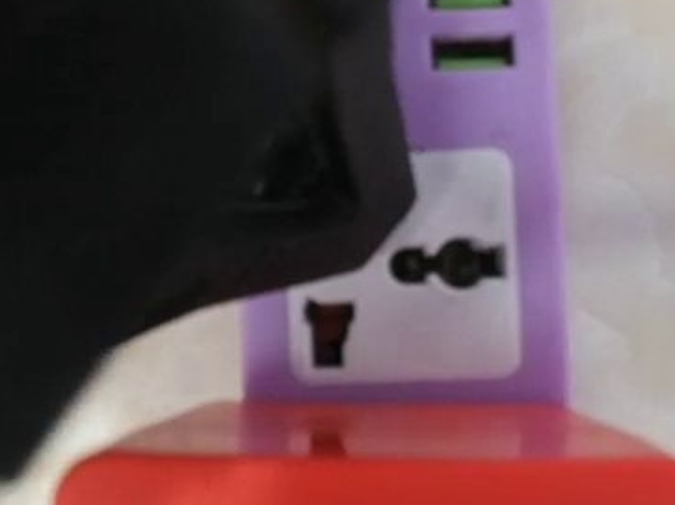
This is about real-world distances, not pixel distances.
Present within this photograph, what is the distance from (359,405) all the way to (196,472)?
52 mm

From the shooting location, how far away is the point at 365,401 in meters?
0.134

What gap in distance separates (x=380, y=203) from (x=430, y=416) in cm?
2.8

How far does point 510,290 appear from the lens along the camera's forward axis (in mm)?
134

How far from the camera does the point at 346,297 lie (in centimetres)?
13.6

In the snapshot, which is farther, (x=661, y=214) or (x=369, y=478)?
(x=661, y=214)

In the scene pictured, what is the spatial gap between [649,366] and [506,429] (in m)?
0.089

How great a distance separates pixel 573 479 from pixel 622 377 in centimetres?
10.7

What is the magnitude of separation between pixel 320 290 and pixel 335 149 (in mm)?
34

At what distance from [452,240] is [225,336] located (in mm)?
58

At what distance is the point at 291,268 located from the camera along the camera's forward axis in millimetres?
115

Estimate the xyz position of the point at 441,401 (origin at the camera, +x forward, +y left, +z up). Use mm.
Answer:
(133, -15, -21)

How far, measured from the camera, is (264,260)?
0.360 feet

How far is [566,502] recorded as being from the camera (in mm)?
75

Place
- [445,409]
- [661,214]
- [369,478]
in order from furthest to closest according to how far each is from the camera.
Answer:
1. [661,214]
2. [445,409]
3. [369,478]

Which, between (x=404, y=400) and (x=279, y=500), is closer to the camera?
(x=279, y=500)

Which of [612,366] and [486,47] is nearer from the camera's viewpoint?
[486,47]

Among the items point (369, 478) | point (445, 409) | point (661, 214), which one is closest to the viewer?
point (369, 478)

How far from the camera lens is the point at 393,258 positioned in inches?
5.33

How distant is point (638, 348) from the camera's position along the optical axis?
176 millimetres

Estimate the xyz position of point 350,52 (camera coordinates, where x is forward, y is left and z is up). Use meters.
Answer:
(0.090, -0.001, 0.019)

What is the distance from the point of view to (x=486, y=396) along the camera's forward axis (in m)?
0.134

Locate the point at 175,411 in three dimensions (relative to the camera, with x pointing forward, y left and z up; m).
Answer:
(0.176, 0.030, -0.030)
